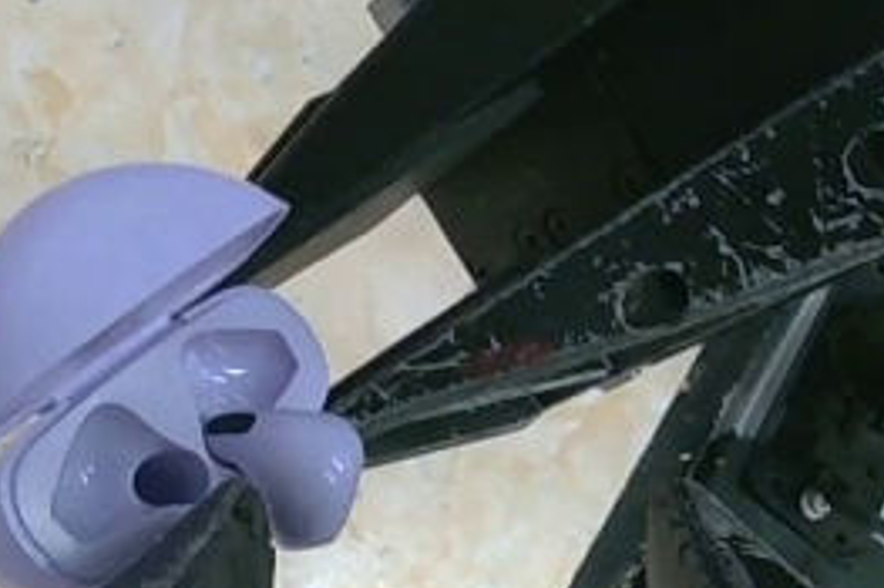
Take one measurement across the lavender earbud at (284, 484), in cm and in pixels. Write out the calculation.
True span ≈ 1.6 cm
Endpoints: (284, 411), (284, 546)
Apparent span = 546 − 411 = 135 px
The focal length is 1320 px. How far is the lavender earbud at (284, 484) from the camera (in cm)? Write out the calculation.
Distance = focal length × true span ÷ apparent span = 1320 × 1.6 ÷ 135 = 15.6 cm
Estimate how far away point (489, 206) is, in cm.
21.8
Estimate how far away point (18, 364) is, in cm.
13.6
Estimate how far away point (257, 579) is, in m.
0.135
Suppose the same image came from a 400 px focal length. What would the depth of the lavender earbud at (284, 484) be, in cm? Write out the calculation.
Distance = focal length × true span ÷ apparent span = 400 × 1.6 ÷ 135 = 4.7 cm
